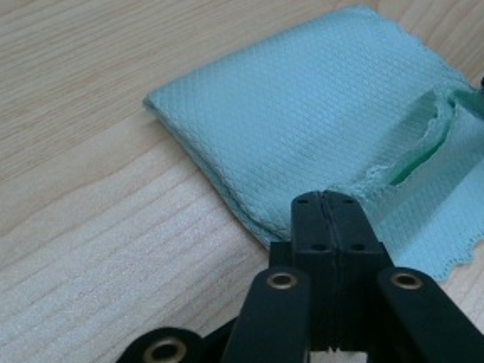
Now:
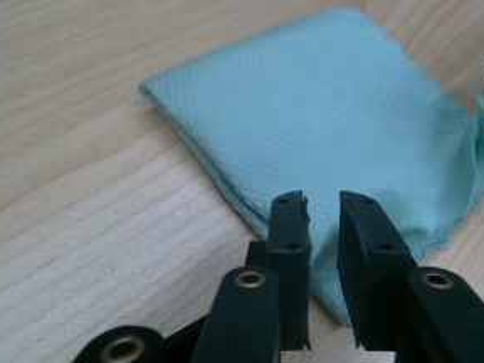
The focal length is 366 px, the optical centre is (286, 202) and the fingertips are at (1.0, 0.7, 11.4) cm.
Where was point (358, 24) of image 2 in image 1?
[371, 23]
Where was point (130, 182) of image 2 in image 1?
[136, 200]
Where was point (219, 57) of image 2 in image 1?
[223, 65]
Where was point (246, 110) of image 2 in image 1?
[255, 119]
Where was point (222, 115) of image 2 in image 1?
[230, 126]
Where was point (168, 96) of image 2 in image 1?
[171, 108]
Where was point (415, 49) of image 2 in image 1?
[434, 47]
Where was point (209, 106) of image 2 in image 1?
[216, 117]
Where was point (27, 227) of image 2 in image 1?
[30, 251]
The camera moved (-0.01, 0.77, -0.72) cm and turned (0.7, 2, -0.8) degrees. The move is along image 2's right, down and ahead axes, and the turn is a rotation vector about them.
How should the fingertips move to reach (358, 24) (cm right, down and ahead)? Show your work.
Match in image 1: (371, 23)
Lens distortion: small
Without the rotation = (371, 23) rotated by (-0.7, -2, 0.8) degrees = (360, 31)
Disparity in y = 31 - 24 = 7 px, too small to triangulate
Estimated depth ~ 19.2 cm
Right of the camera = (x - centre x) * depth / focal length = (358 - 286) * 19.2 / 366 = 3.8 cm
Down from the camera = (y - centre y) * depth / focal length = (24 - 202) * 19.2 / 366 = -9.3 cm
Offset = (right, down, depth) - fingertips = (3.8, -9.3, 19.2) - (1.0, 0.7, 11.4) = (2.8, -10.0, 7.8) cm
Is that point where the fingertips would close? no
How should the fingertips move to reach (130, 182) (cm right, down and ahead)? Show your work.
Match in image 1: (136, 200)
Lens distortion: small
Without the rotation = (136, 200) rotated by (-0.7, -2, 0.8) degrees = (121, 202)
Disparity in y = 202 - 182 = 20 px
Pixels from centre = 202 - 202 = 0 px
Depth = (focal length * move down - pixels from centre * move ahead) / disparity = (366 * 0.77 - 0 * (-0.72)) / 20 = (281.82 - 0) / 20 = 281.82 / 20 = 14.1 cm
Right of the camera = (x - centre x) * depth / focal length = (130 - 286) * 14.1 / 366 = -6.0 cm
Down from the camera = (y - centre y) * depth / focal length = (182 - 202) * 14.1 / 366 = -0.8 cm
Offset = (right, down, depth) - fingertips = (-6.0, -0.8, 14.1) - (1.0, 0.7, 11.4) = (-7.0, -1.5, 2.7) cm
Is that point where the fingertips would close? no
